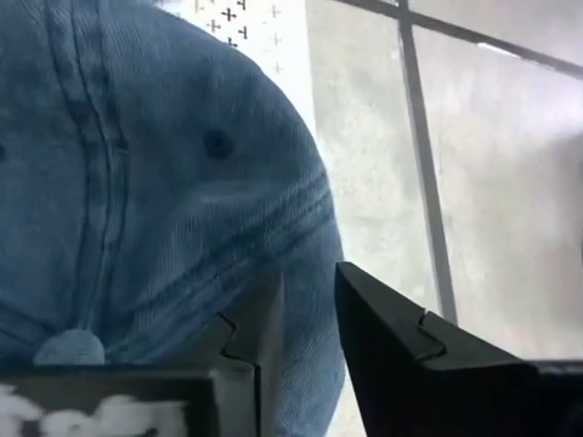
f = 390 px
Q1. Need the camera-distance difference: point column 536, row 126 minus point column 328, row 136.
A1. 0.60 m.

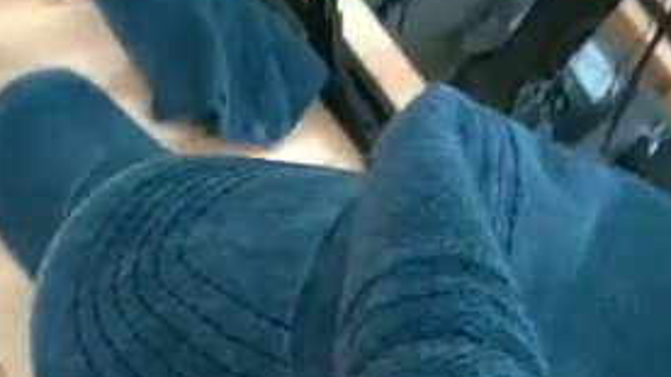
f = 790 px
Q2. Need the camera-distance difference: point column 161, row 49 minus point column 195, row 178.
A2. 0.46 m.

